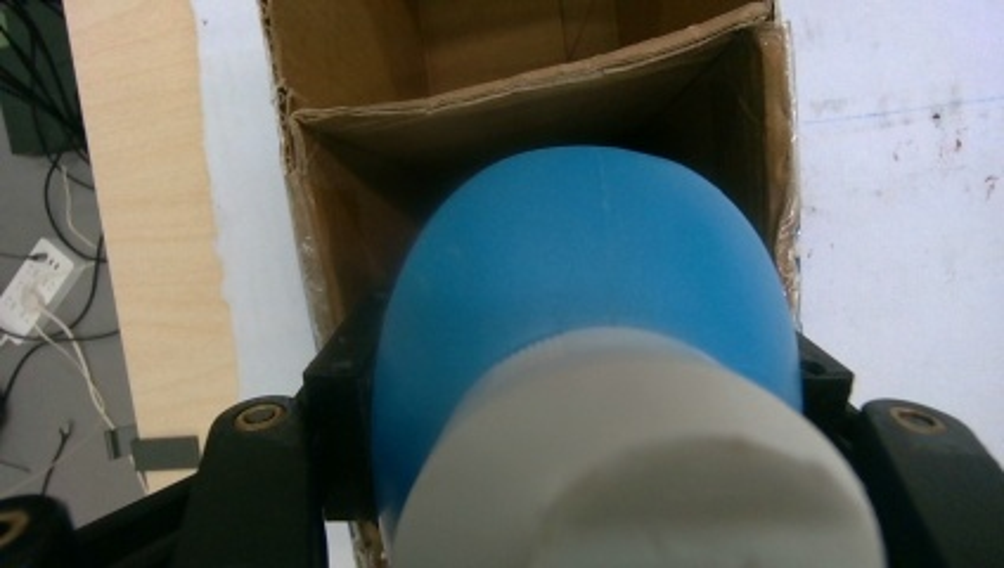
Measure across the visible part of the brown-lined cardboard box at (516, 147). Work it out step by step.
True size ≈ 9.9 cm
Opposite edges: (287, 169), (789, 121)
Apparent size = √((789 - 287)² + (169 - 121)²) = 504 px
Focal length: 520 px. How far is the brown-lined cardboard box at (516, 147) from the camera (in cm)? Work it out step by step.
Distance = focal length · true size / apparent size = 520 · 9.9 / 504 = 10.2 cm
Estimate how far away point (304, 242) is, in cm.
10.9
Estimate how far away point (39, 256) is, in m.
1.011
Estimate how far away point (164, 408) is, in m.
0.319
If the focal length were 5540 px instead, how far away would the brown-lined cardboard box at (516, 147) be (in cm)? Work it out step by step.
Distance = focal length · true size / apparent size = 5540 · 9.9 / 504 = 108.8 cm
